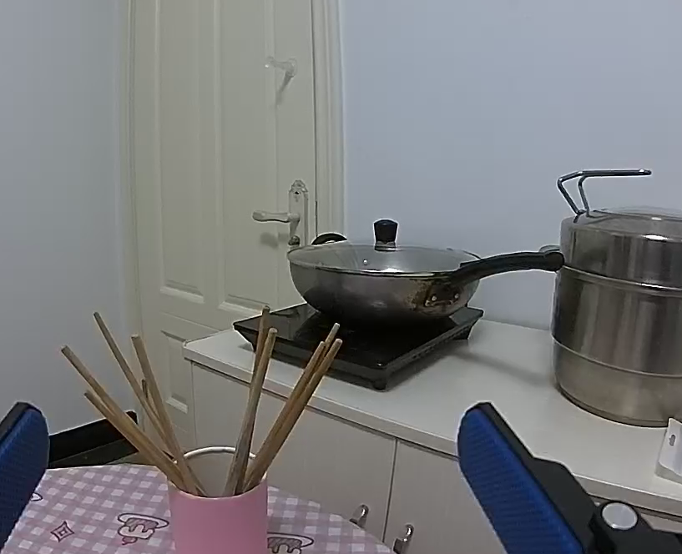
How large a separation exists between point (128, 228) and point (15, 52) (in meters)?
0.77

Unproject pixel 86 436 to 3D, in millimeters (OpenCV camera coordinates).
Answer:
(-956, 629, 1747)

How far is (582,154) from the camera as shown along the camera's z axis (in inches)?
33.48

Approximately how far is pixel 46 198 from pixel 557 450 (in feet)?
5.49

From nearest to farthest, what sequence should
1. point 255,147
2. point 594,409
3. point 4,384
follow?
point 594,409 < point 255,147 < point 4,384

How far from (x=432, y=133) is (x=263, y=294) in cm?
64.3

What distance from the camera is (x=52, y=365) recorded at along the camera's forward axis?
5.340 feet

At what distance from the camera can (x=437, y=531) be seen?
0.56 metres

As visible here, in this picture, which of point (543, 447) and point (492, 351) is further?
point (492, 351)

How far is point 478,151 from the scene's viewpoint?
97.4cm

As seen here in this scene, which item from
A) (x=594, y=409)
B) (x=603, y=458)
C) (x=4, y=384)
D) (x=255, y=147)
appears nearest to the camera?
(x=603, y=458)

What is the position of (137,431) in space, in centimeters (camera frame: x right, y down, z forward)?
(-14.8, 11.7, 35.1)

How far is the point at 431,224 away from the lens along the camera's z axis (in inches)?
41.83

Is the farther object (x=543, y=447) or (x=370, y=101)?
(x=370, y=101)

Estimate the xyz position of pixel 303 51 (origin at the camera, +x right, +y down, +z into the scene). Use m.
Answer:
(-0.078, -0.551, 1.181)

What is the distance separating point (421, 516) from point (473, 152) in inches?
27.09

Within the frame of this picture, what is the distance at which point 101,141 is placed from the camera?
1.68 m

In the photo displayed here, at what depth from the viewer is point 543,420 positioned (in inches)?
22.60

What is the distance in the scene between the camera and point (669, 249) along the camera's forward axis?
0.50m

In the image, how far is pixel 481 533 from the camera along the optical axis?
519mm

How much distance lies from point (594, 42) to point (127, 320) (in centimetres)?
176.6

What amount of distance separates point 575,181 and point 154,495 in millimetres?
833

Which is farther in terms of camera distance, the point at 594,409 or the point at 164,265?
the point at 164,265
